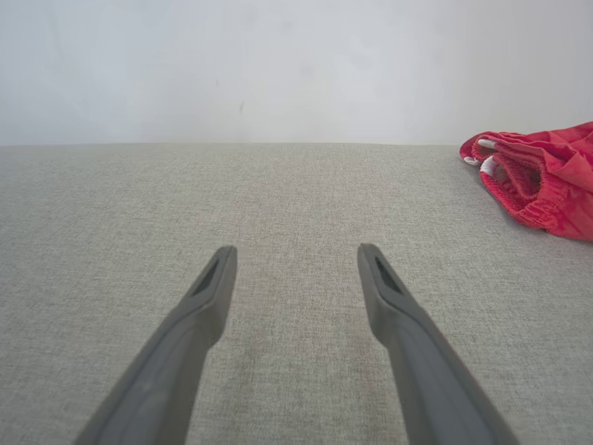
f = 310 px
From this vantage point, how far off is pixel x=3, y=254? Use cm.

19.9 centimeters

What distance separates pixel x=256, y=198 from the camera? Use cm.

24.5 centimeters

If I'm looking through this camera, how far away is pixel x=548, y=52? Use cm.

40.5 centimeters

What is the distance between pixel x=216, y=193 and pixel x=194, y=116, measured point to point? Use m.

0.309 meters

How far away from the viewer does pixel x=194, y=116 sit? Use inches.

19.8 inches

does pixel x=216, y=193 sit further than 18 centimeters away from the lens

Yes

